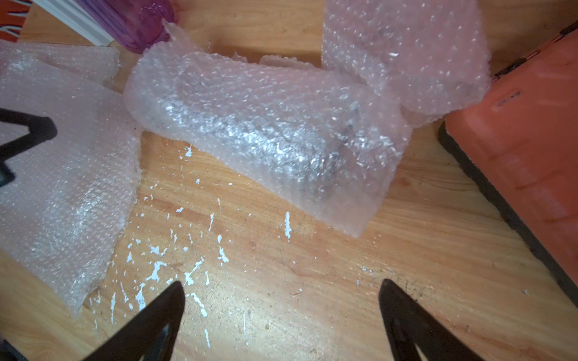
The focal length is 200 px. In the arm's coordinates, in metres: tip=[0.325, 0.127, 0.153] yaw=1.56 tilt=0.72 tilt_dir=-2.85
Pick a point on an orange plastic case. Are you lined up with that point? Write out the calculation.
Orange plastic case: pixel (516, 155)
Where the gripper would land if lowered straight down: (315, 252)
Error right in the image ~ 0.158 m
Error up in the image ~ 0.077 m
Image right, in the arm's axes = (cos(yaw), sin(yaw)) = (cos(1.56), sin(1.56)) = (0.011, 1.000)
Image up, in the arm's axes = (-sin(yaw), cos(yaw)) = (-1.000, 0.011)
Move = error right * image right + error up * image up = 0.158 * (0.011, 1.000) + 0.077 * (-1.000, 0.011) = (-0.075, 0.159) m
New position = tip + move = (0.325, 0.127) + (-0.075, 0.159) = (0.250, 0.286) m
Distance to move = sqrt((-0.075)**2 + 0.159**2) = 0.176 m
Lined up (within 0.02 m)? 0.176 >= 0.02, so no
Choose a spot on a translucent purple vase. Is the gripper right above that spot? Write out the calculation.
Translucent purple vase: pixel (137, 22)
Where the gripper would land if lowered straight down: (315, 252)
Error right in the image ~ -0.267 m
Error up in the image ~ 0.319 m
Image right, in the arm's axes = (cos(yaw), sin(yaw)) = (cos(1.56), sin(1.56)) = (0.011, 1.000)
Image up, in the arm's axes = (-sin(yaw), cos(yaw)) = (-1.000, 0.011)
Move = error right * image right + error up * image up = -0.267 * (0.011, 1.000) + 0.319 * (-1.000, 0.011) = (-0.322, -0.263) m
New position = tip + move = (0.325, 0.127) + (-0.322, -0.263) = (0.003, -0.136) m
Distance to move = sqrt((-0.322)**2 + (-0.263)**2) = 0.416 m
Lined up (within 0.02 m)? 0.416 >= 0.02, so no
